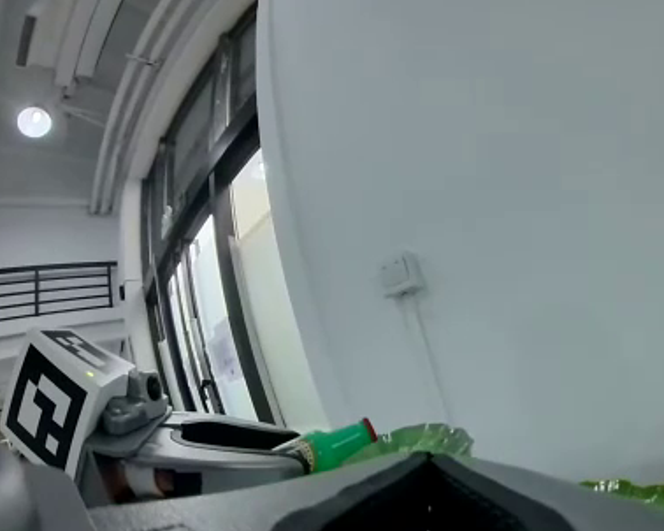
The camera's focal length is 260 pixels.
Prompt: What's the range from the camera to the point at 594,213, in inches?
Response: 12.7 inches

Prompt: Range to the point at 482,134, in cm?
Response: 48.7 centimetres

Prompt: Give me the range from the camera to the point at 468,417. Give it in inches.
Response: 17.6 inches

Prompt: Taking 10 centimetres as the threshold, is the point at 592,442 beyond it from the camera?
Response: Yes

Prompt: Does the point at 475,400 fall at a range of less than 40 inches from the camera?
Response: Yes

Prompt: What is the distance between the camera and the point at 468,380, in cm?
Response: 45.9 centimetres

